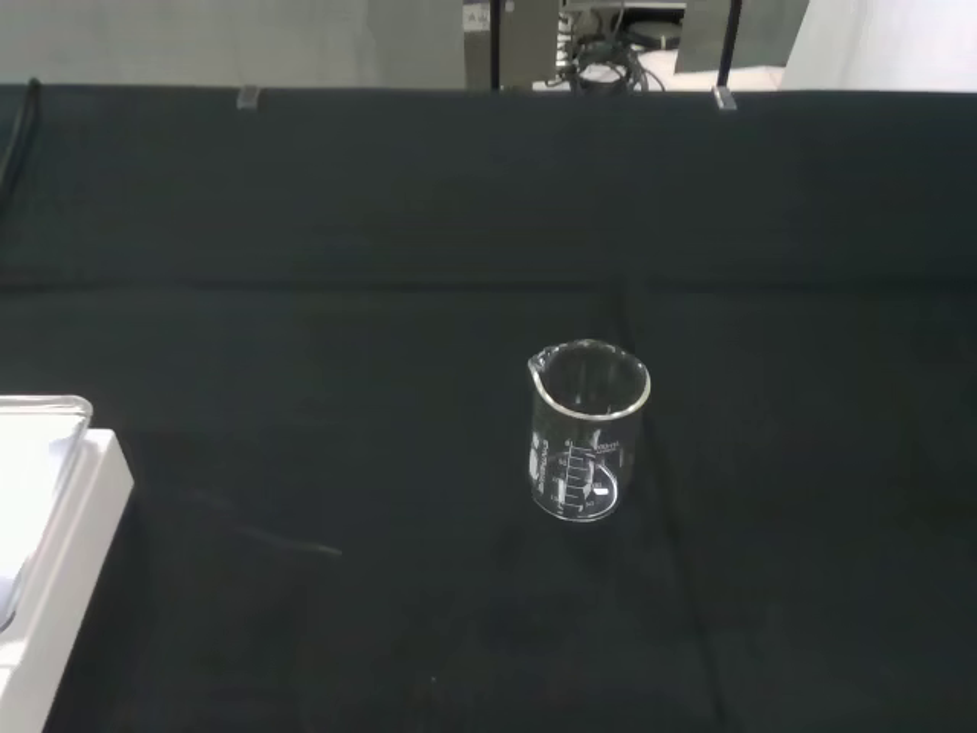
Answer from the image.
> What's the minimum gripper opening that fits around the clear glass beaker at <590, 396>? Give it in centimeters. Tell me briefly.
It measures about 6.2 cm.
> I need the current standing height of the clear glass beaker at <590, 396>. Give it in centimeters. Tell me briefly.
It stands 9.2 cm high.
